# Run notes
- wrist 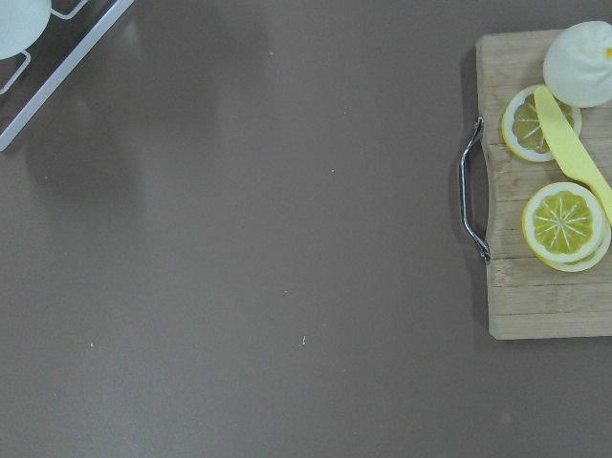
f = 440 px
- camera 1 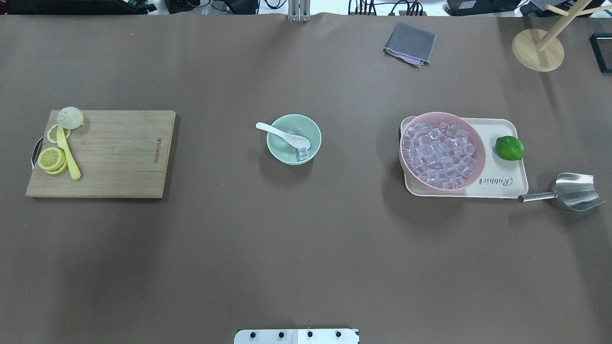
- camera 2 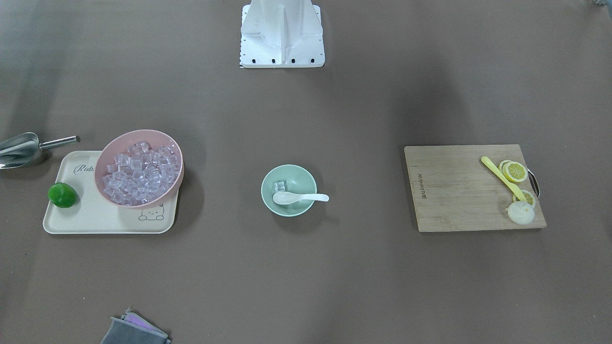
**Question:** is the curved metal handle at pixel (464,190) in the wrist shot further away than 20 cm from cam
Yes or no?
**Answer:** Yes.

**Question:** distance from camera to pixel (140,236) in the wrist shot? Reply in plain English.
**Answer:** Maybe 38.2 cm.

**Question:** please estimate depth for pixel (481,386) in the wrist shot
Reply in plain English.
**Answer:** It's roughly 36.7 cm from the lens.

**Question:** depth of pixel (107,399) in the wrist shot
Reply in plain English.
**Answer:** The camera is 39.1 cm from pixel (107,399) in the wrist shot.

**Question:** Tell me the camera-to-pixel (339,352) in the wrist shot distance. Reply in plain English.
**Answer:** Its depth is about 37.4 cm.

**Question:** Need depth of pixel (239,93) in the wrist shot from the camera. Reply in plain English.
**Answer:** Looks like 37.1 cm.

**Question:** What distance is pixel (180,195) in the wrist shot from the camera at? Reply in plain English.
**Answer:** Roughly 37.8 cm.

